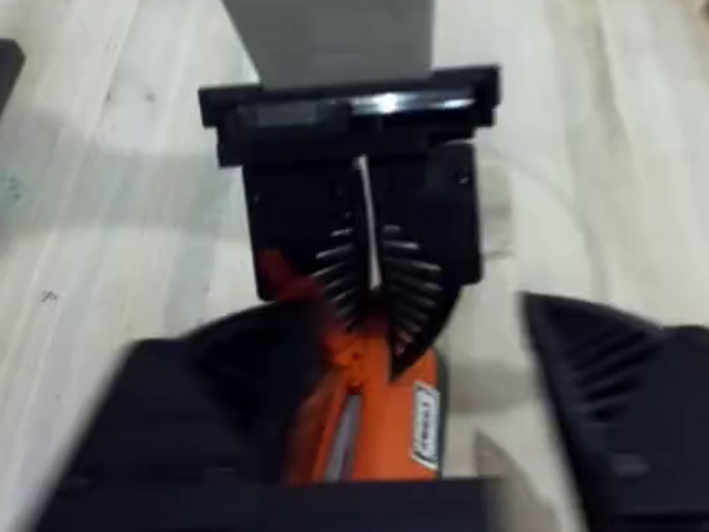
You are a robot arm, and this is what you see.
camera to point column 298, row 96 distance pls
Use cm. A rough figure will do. approx. 21 cm
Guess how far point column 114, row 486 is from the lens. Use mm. approx. 113 mm
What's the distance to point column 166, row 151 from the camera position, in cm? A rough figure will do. approx. 41 cm
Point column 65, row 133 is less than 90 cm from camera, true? yep
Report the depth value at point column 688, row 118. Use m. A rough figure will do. approx. 0.43 m
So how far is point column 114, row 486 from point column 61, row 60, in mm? approx. 408 mm
